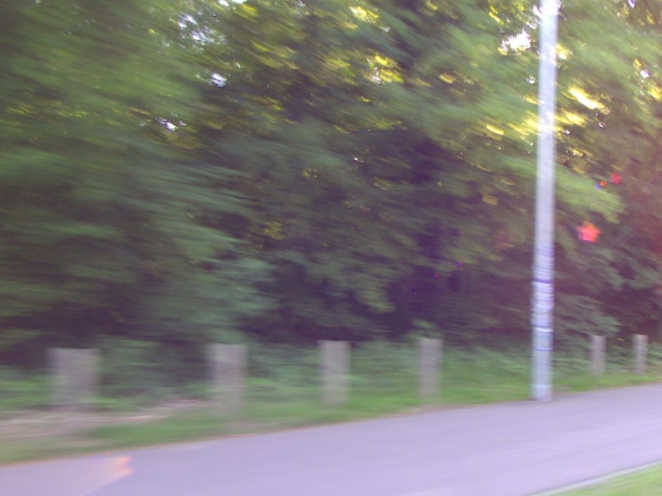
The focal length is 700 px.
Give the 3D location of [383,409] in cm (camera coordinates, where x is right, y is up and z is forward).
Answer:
(68, -198, 873)

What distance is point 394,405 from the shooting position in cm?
890

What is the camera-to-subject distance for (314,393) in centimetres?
947

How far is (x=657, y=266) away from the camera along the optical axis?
51.9 ft

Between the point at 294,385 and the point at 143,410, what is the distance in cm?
290

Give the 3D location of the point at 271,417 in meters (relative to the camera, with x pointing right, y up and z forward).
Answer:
(-0.66, -1.84, 7.74)

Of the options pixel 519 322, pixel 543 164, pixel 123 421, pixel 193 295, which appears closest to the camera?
pixel 123 421

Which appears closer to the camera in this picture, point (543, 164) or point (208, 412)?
point (208, 412)

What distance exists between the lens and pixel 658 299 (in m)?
18.0

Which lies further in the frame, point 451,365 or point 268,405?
point 451,365

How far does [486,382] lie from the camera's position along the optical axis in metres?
11.3

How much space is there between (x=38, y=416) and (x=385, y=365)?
18.6 ft

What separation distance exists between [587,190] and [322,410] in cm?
647

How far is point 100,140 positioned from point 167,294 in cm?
203

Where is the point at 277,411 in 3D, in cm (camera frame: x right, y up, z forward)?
(-60, -181, 790)

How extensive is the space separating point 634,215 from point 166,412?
39.5 feet

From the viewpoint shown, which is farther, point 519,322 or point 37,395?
point 519,322

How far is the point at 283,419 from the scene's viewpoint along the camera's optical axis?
305 inches

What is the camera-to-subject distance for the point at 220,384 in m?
9.45

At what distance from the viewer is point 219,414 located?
7552mm

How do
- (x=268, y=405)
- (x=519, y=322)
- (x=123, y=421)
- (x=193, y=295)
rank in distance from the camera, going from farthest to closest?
(x=519, y=322) → (x=193, y=295) → (x=268, y=405) → (x=123, y=421)

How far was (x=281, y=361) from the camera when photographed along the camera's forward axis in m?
11.4

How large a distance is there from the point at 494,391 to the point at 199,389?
445cm
